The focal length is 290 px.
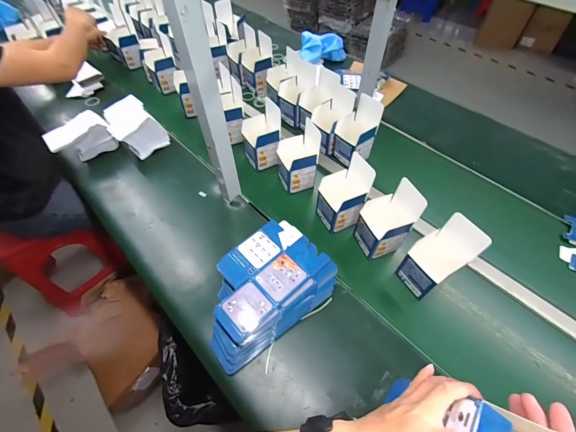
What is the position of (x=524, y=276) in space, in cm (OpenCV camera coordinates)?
(54.8, 14.1, 66.5)

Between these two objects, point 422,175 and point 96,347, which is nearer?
point 422,175

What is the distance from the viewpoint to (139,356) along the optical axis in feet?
3.378

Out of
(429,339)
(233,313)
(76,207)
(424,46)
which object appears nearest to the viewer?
(233,313)

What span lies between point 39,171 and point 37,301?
76.1 centimetres

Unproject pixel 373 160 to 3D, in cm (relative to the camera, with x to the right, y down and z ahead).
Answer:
(26.5, -17.0, 88.2)

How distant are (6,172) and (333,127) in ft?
2.994

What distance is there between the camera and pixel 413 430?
0.851 ft

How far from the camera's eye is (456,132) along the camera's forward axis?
91.0 centimetres

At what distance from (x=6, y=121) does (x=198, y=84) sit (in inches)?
26.50

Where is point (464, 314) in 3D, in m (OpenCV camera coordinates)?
(0.382, 0.213, 0.620)

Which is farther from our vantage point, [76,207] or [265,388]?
[76,207]

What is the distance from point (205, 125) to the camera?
22.10 inches

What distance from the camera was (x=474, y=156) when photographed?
879mm

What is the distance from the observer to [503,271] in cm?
67.5

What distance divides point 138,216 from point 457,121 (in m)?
0.992

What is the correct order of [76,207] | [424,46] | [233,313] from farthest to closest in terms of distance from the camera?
[424,46], [76,207], [233,313]

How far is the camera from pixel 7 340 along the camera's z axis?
1.204 m

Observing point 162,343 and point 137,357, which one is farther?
point 137,357

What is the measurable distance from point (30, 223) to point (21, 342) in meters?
0.709

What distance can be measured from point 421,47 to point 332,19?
0.826m

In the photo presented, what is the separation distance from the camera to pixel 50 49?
0.751m

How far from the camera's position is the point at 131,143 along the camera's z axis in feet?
2.625
